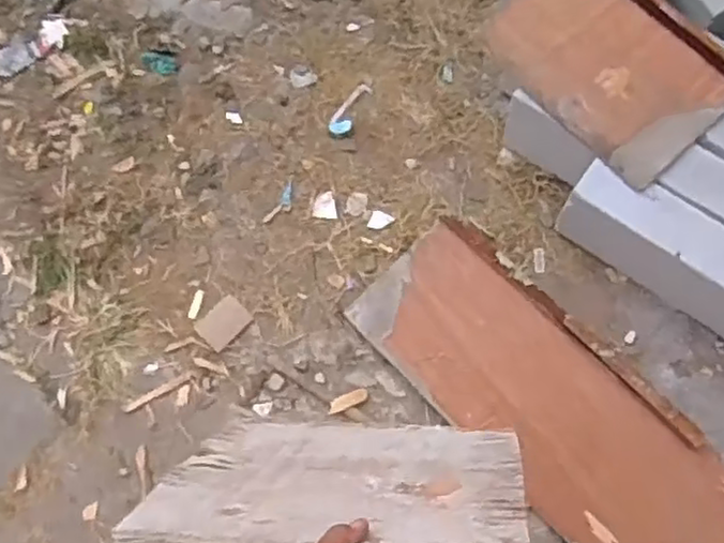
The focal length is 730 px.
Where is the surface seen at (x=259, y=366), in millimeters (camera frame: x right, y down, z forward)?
(-195, 185, 1420)

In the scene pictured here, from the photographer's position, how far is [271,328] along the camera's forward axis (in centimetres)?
144.0

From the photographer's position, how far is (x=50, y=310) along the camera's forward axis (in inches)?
58.54

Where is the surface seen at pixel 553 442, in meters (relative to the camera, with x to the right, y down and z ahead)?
(0.342, 0.306, 1.267)

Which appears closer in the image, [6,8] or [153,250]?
[153,250]

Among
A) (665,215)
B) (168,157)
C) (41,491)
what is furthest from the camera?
(168,157)

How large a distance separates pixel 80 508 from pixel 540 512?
2.732ft

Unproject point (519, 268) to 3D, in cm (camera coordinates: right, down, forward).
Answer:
(30.6, -0.6, 138.6)

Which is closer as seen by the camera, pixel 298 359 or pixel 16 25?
pixel 298 359

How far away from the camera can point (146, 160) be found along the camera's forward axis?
1.56 meters

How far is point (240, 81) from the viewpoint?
1588 millimetres

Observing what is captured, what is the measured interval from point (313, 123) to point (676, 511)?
1.03 meters

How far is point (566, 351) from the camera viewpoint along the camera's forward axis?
4.263 feet

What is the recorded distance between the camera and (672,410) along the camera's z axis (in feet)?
4.07

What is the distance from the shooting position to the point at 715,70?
1.21 metres

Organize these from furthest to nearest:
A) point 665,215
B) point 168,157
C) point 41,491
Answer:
point 168,157 → point 41,491 → point 665,215

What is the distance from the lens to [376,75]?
1.56m

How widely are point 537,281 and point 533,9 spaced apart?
0.50m

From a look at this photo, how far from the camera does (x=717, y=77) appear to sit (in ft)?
3.96

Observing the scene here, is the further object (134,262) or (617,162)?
(134,262)

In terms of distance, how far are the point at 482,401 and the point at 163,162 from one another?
82.3 centimetres

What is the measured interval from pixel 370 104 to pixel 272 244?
1.180ft

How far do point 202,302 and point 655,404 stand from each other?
2.886 feet
